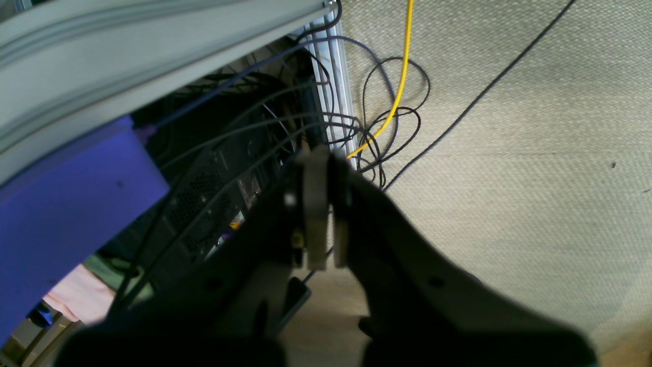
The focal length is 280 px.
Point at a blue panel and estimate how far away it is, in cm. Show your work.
Pixel: (66, 203)
Endpoints: (15, 178), (88, 256)
Size in pixels = √((88 - 15)² + (256 - 178)²) = 107 px
True size ≈ 3.9 cm
Depth = focal length · true size / size in pixels = 280 · 3.9 / 107 = 10.2 cm
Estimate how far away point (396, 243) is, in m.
0.07
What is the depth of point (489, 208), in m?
0.62
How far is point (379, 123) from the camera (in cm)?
56.1
